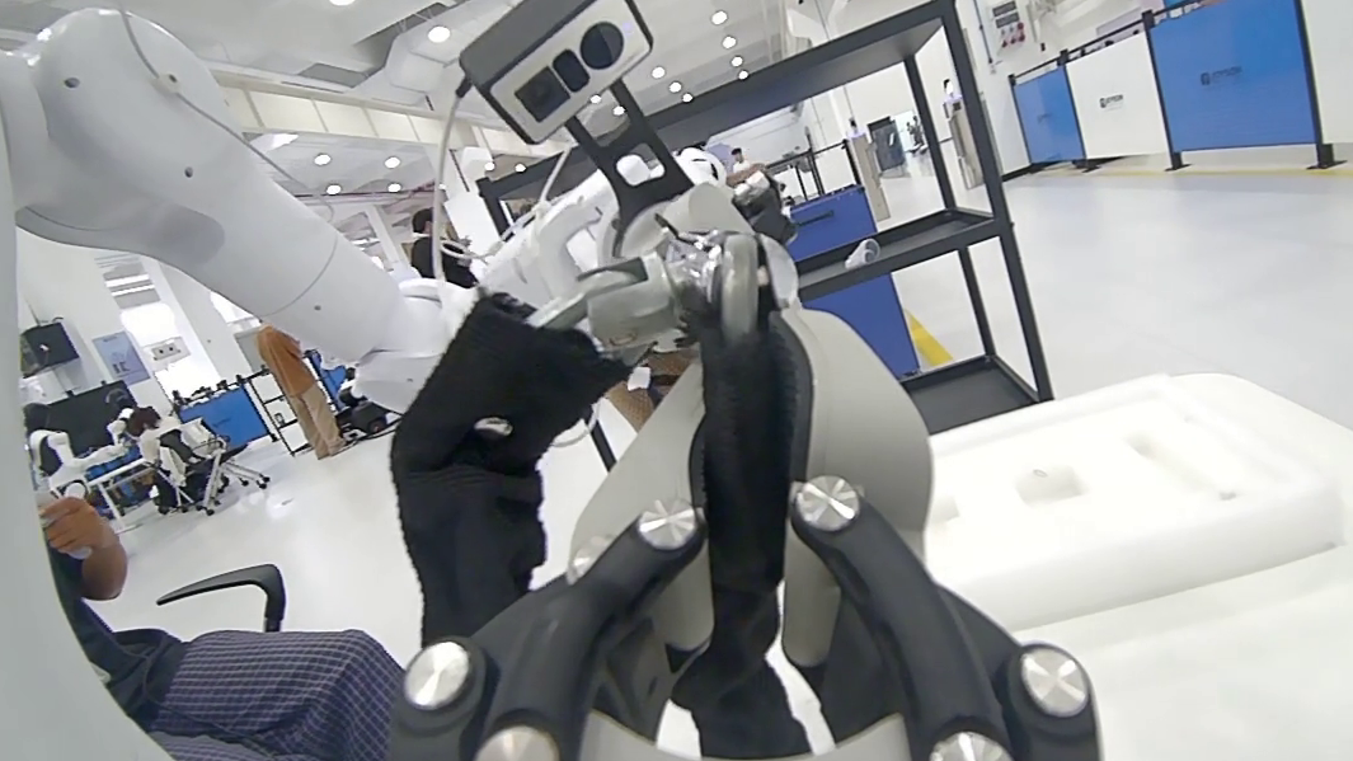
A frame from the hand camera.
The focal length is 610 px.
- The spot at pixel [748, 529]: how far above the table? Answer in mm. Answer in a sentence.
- Measured up from the table, the spot at pixel [748, 529] is at 261 mm.
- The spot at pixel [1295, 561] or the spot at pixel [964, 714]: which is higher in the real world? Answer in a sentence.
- Of the spot at pixel [1295, 561] and the spot at pixel [964, 714], the spot at pixel [964, 714] is higher.
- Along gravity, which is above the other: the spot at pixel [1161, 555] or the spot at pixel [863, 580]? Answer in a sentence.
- Of the spot at pixel [1161, 555] and the spot at pixel [863, 580], the spot at pixel [863, 580] is higher.
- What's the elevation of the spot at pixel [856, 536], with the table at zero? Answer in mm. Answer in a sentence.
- Relative to the table, the height of the spot at pixel [856, 536] is 272 mm.
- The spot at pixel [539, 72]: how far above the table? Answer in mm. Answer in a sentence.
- The spot at pixel [539, 72] is 379 mm above the table.
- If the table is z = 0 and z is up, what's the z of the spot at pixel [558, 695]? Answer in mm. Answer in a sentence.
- Measured up from the table, the spot at pixel [558, 695] is at 277 mm.
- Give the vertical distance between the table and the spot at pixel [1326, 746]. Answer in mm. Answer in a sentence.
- Measured up from the table, the spot at pixel [1326, 746] is at 0 mm.
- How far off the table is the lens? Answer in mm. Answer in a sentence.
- The lens's height over the table is 321 mm.
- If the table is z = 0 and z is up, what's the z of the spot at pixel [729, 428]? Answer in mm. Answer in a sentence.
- Measured up from the table, the spot at pixel [729, 428] is at 282 mm.
